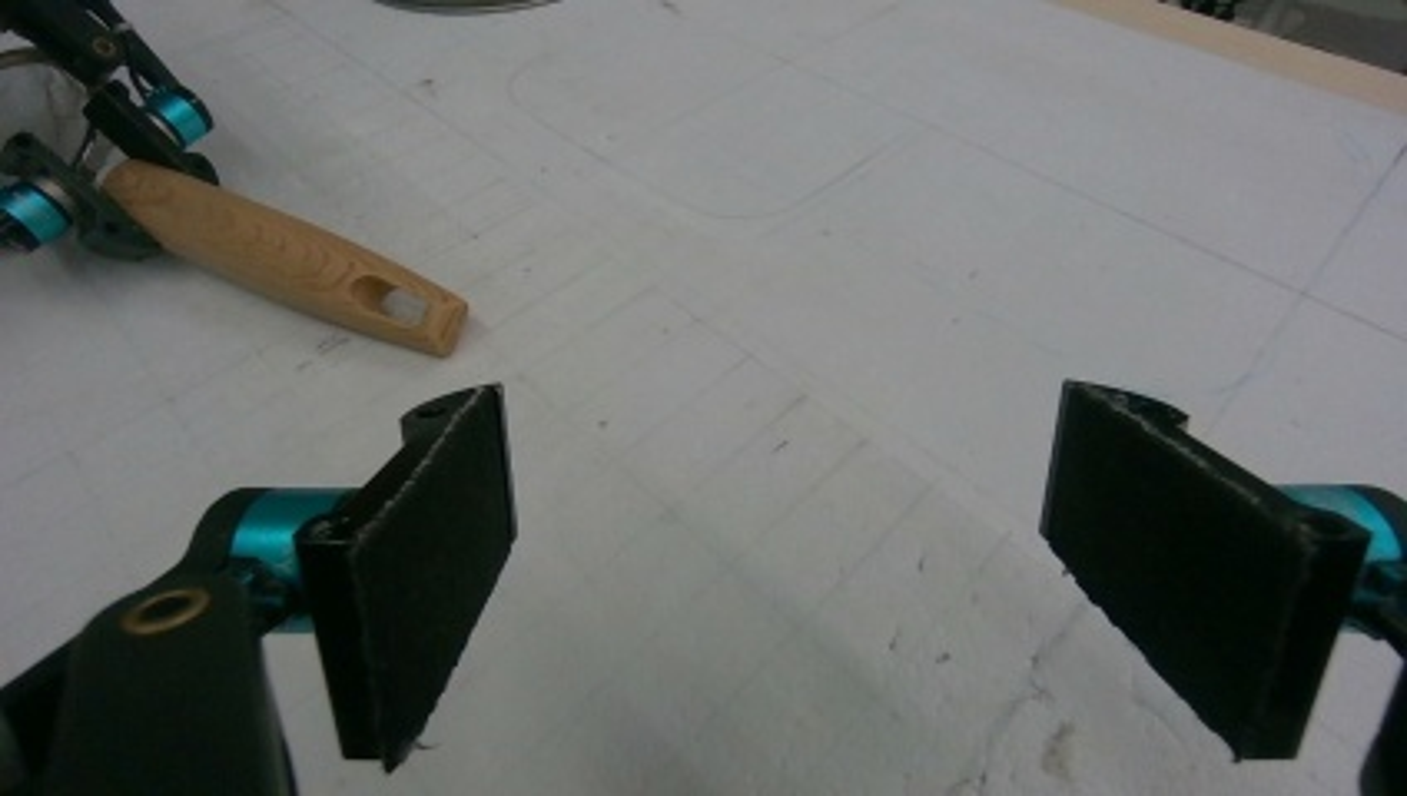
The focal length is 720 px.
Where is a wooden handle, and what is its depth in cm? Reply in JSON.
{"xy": [267, 250], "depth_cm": 19.9}
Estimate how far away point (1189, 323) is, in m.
0.201
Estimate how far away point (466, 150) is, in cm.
26.1
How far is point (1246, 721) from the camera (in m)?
0.070
